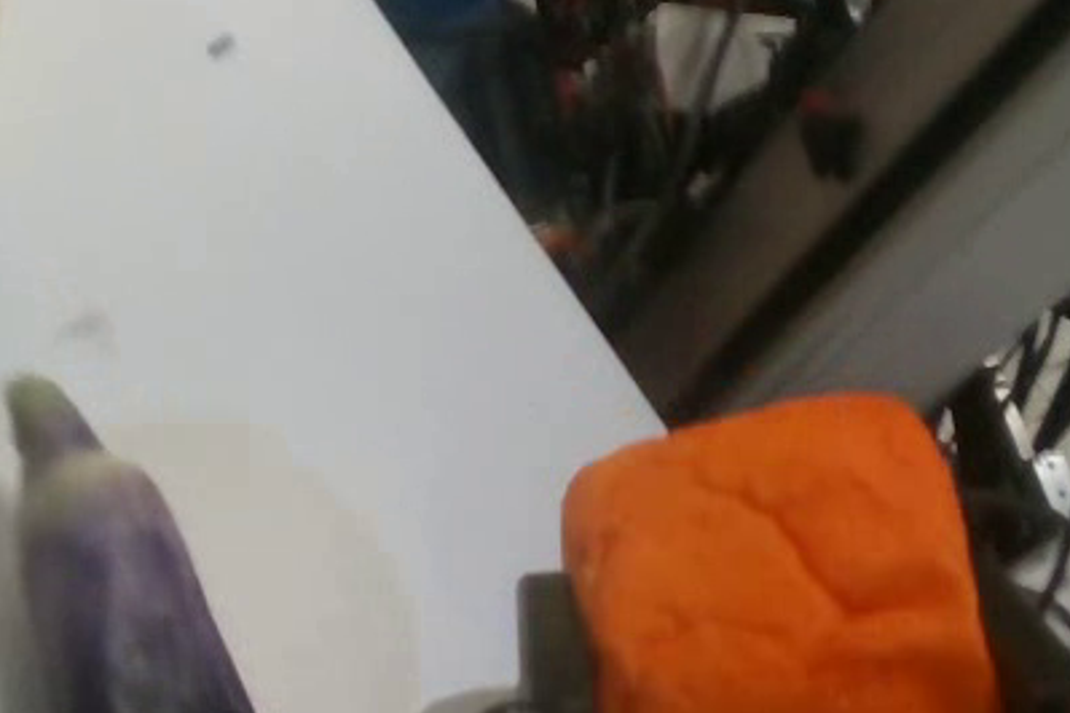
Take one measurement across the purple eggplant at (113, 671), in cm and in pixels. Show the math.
Physical span ≈ 2.8 cm
Endpoints: (47, 679), (228, 658)
Span in pixels = √((228 − 47)² + (679 − 658)²) = 182 px
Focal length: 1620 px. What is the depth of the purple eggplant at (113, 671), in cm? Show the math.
Distance from the camera = focal length × physical span ÷ span in pixels = 1620 × 2.8 ÷ 182 = 24.9 cm
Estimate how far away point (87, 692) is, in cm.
25.1
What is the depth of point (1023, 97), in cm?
52.9
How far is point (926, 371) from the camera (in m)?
0.663
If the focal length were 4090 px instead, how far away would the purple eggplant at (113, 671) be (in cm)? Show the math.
Distance from the camera = focal length × physical span ÷ span in pixels = 4090 × 2.8 ÷ 182 = 62.9 cm
